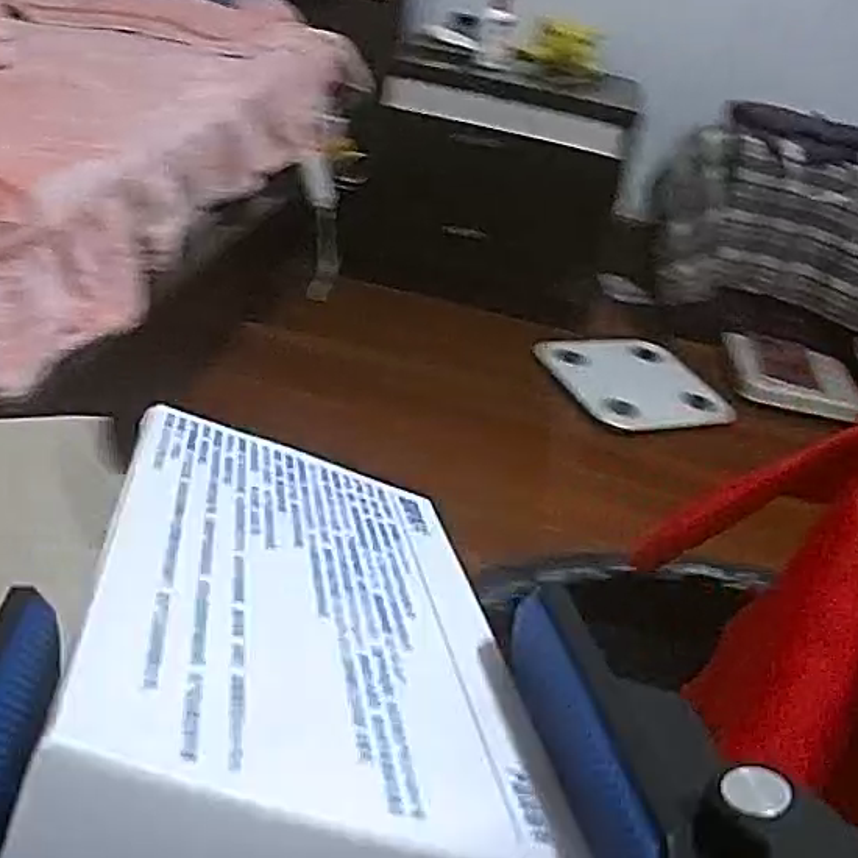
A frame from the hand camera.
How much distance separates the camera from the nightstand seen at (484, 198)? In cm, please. 181.2 cm
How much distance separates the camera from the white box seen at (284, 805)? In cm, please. 7.7 cm
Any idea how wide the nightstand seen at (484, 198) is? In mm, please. 500 mm
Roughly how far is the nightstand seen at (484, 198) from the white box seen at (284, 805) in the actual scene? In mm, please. 1816 mm
